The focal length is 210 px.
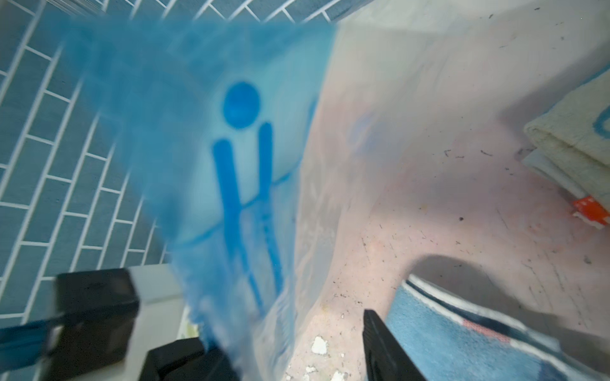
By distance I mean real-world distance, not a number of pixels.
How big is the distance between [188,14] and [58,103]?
12.41 inches

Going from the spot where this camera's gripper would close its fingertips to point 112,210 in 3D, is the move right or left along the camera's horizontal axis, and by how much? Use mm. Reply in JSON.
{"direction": "left", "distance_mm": 457}

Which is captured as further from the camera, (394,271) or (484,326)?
(394,271)

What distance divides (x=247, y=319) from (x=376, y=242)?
0.529ft

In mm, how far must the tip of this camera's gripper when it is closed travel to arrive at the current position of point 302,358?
210

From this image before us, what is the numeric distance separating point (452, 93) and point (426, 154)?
0.065m

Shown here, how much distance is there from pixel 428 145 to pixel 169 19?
575 mm

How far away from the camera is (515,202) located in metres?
0.175

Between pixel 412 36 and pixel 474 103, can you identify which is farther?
pixel 412 36

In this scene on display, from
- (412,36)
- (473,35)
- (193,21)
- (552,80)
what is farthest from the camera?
(193,21)

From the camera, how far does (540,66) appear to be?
186 millimetres

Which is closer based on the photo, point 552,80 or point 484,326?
point 484,326

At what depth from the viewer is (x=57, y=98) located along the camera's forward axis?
437 millimetres

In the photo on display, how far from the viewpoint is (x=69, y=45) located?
45.2 centimetres

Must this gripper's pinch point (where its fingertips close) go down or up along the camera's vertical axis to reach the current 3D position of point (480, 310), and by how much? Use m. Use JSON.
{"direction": "down", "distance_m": 0.025}

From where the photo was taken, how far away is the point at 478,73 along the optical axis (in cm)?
21.5

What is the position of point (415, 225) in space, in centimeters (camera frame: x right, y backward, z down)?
(10.9, -21.8, 2.7)

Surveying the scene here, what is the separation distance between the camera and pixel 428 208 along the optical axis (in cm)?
21.4

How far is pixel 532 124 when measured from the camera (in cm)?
15.7

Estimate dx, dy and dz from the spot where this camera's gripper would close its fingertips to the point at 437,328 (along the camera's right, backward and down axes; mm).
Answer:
(96, -64, 40)

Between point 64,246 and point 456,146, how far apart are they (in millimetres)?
705

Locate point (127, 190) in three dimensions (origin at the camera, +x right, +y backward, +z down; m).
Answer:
(-0.440, -0.520, -0.015)

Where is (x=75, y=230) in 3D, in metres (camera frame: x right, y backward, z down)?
(-0.494, -0.455, 0.065)

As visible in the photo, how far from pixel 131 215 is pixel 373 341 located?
643 mm

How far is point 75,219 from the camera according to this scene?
0.455m

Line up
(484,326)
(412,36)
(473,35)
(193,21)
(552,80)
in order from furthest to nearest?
(193,21) > (412,36) > (473,35) > (552,80) > (484,326)

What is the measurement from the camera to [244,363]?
69 mm
